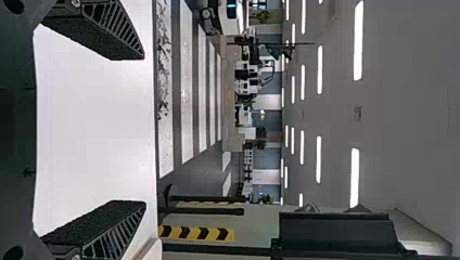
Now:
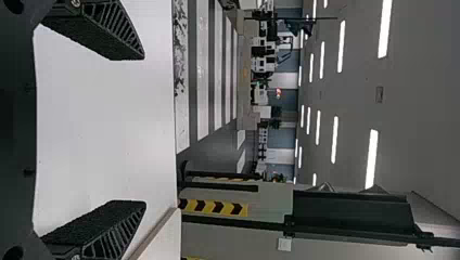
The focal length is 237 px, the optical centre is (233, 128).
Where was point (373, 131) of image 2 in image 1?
[354, 150]
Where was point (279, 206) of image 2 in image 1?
[265, 229]
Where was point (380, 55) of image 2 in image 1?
[355, 78]
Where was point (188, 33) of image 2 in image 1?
[172, 57]
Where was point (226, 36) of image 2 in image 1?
[209, 60]
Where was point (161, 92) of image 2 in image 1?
[141, 120]
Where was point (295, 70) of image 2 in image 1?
[278, 92]
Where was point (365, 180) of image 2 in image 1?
[349, 199]
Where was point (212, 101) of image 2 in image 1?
[196, 123]
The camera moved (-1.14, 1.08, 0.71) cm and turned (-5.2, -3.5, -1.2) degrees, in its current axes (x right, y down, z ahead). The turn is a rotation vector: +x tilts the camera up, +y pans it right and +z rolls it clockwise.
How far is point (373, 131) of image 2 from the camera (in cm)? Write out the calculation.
Match in image 1: (354, 150)
Lens distortion: small
With the camera's turn undone = (354, 150) rotated by (5.2, 3.5, 1.2) degrees = (372, 132)
Shift in x = 372 - 373 = -1 px, too small to triangulate
Estimated depth ≈ 385.5 cm
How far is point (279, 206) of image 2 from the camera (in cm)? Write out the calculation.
Match in image 1: (265, 229)
Lens distortion: small
With the camera's turn undone = (265, 229) rotated by (5.2, 3.5, 1.2) degrees = (277, 206)
Shift in x = 277 - 279 = -2 px, too small to triangulate
Estimated depth ≈ 241.3 cm
